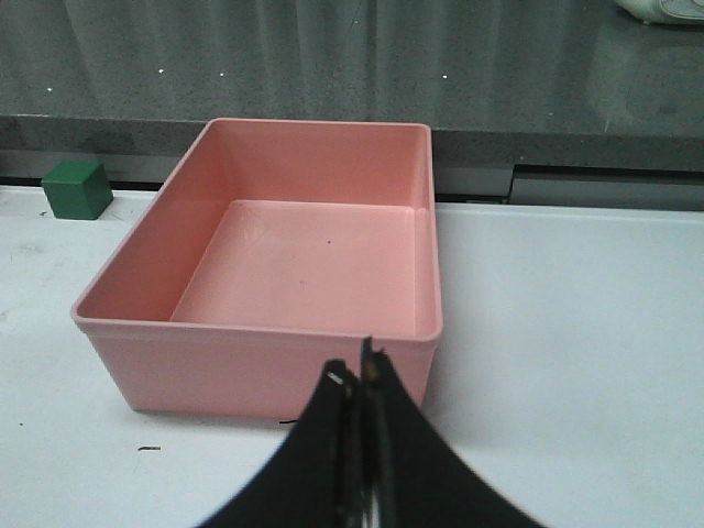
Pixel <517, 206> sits 25.1 inches from the camera.
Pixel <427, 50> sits 31.4 inches from the camera.
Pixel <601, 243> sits 22.9 inches from the camera.
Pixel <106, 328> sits 13.9 inches from the camera.
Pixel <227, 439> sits 15.7 inches from the camera.
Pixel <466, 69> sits 28.9 inches from the camera.
